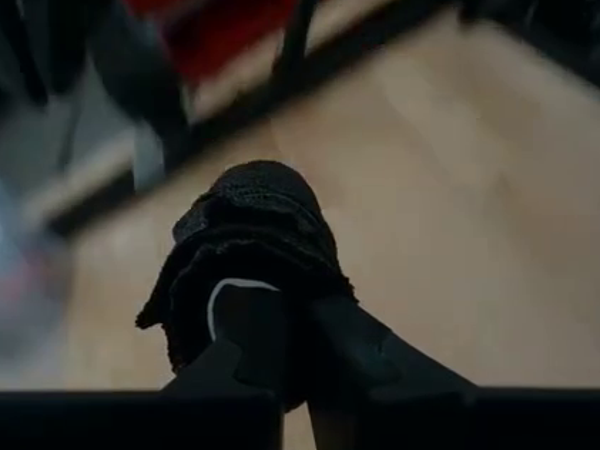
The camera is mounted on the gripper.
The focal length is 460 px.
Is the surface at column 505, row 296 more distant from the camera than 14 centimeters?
yes
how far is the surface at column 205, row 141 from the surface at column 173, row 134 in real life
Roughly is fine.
4 centimeters
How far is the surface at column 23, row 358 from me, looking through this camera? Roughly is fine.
44 centimeters
